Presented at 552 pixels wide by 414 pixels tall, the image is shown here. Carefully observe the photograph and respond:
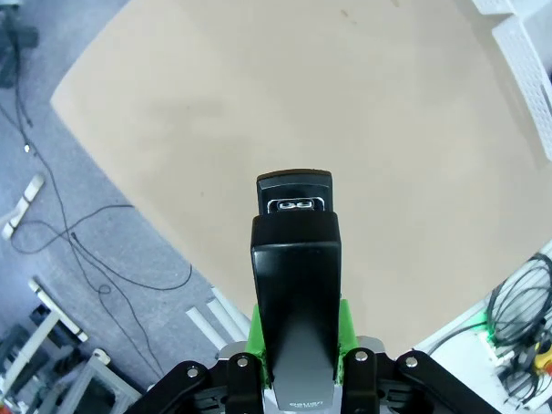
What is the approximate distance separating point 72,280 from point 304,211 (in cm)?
178.2

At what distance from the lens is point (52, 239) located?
1.394 m

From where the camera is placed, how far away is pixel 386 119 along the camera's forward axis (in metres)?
0.332

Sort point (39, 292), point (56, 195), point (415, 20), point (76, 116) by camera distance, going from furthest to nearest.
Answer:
point (39, 292) → point (56, 195) → point (76, 116) → point (415, 20)

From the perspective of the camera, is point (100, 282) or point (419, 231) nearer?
point (419, 231)

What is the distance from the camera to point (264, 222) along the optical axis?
104 millimetres

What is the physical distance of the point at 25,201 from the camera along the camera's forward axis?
128.3 centimetres

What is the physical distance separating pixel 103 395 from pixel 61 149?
142.8 centimetres

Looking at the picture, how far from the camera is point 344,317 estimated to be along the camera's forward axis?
0.415ft

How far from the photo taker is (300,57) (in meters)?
0.312

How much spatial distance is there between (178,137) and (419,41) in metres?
0.280

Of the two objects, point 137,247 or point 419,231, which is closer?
point 419,231

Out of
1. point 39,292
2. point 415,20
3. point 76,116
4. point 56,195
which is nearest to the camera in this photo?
point 415,20

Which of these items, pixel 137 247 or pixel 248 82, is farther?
pixel 137 247

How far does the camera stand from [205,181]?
0.359m

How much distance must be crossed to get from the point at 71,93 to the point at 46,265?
5.118ft

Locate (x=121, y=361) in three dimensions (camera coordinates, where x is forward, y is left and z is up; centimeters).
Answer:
(166.7, 93.5, -90.6)

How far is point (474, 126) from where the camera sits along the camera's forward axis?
1.080ft

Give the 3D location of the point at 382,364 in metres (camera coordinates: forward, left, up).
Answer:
(0.099, -0.036, -0.053)

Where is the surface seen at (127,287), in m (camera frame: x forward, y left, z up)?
(1.478, 0.740, -0.388)

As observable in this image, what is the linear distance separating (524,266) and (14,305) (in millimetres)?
2469

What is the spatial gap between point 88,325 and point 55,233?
1.869ft

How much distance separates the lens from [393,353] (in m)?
0.445
